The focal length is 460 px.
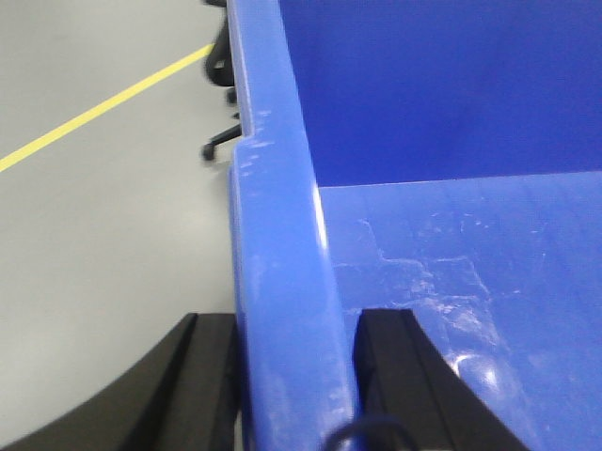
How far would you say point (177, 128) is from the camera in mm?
1774

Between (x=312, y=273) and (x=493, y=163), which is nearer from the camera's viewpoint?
(x=312, y=273)

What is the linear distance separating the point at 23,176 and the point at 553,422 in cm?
174.9

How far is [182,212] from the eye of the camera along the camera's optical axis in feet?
4.911

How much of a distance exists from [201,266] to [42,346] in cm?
46.5

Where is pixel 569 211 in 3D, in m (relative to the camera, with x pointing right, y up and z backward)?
(0.203, -0.005, -0.339)

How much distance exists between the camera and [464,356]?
26.7 centimetres

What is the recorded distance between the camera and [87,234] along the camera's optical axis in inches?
41.27

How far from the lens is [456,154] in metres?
0.302

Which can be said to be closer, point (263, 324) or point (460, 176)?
point (263, 324)

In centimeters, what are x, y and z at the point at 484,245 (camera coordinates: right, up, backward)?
(12.8, -2.7, -30.6)

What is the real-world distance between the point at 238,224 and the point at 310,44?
0.157m

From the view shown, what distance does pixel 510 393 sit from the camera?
0.255 m

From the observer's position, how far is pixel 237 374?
0.102 m

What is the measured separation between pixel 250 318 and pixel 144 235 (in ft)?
3.370

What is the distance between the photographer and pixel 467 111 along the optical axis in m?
0.270

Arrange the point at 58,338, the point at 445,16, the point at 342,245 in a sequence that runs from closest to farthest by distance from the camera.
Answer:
the point at 445,16, the point at 342,245, the point at 58,338

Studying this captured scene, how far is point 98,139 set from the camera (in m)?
1.624

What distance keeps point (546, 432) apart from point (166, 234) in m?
0.987

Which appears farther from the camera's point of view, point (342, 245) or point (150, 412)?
point (342, 245)

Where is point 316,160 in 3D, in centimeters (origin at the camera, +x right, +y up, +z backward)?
(1.7, 2.7, -28.7)

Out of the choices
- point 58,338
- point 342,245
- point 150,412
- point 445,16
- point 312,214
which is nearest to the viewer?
point 150,412

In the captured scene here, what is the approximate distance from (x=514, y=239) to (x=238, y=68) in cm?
24.7
